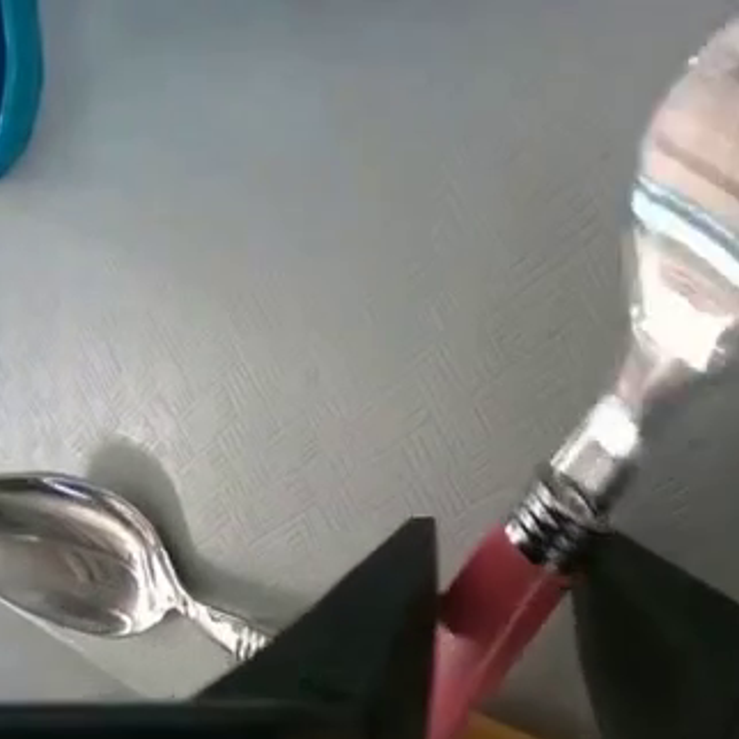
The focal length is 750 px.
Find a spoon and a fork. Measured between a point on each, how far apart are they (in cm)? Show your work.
Spoon: at (44, 551), depth ≈ 17.1 cm
Fork: at (604, 462), depth ≈ 8.8 cm
Gap across the image ≈ 11.3 cm
Depth gap = 17.1 − 8.8 = 8.3 cm
Total distance = √(gap across the image² + depth gap²) = √(11.3² + 8.3²) = 14.0 cm
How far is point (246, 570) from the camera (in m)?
0.157
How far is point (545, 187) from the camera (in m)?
0.108
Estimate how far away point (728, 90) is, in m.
0.079
